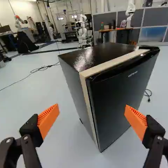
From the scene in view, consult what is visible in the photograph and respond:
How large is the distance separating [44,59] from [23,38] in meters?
2.355

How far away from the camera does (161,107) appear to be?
979 mm

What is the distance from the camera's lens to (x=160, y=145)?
0.081 metres

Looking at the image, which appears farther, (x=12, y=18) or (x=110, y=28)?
(x=12, y=18)

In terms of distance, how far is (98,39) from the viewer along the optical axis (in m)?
3.329

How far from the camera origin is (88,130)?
2.662 ft

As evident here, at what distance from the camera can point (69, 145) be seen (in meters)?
0.805

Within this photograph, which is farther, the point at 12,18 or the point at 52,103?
the point at 12,18

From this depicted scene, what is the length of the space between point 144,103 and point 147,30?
3220mm

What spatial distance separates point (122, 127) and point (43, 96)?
1363mm

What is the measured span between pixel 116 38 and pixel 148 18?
3.870 ft

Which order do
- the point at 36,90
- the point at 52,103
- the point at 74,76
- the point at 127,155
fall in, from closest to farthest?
the point at 74,76
the point at 127,155
the point at 52,103
the point at 36,90

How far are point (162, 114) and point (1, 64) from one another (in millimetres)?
4774

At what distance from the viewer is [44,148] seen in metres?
0.833

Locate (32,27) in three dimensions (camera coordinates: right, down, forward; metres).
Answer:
(-3.889, -4.255, 6.875)

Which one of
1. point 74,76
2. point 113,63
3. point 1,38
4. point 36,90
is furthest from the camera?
point 1,38

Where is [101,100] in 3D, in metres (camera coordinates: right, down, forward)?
(0.078, 0.073, 0.360)

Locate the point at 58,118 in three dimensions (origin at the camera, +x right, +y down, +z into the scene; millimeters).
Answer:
(-327, 446, 1098)

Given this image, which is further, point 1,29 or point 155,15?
point 1,29

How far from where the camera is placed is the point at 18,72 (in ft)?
8.977

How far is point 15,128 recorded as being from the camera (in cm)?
108.9

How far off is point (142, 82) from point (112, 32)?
334.9 centimetres

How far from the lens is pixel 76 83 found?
0.455 metres
